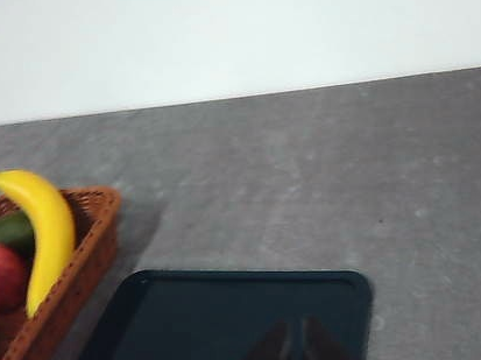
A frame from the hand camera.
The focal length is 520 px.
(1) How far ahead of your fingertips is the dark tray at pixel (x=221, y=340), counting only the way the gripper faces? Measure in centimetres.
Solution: Depth-wise, along the approach, the dark tray at pixel (x=221, y=340) lies in front of the fingers by 29.6 centimetres.
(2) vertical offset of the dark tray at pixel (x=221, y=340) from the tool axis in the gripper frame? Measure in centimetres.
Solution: The up/down offset of the dark tray at pixel (x=221, y=340) from the tool axis, in the gripper frame, is 21.1 centimetres down.
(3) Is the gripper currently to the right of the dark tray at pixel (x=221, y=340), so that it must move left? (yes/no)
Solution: Yes.
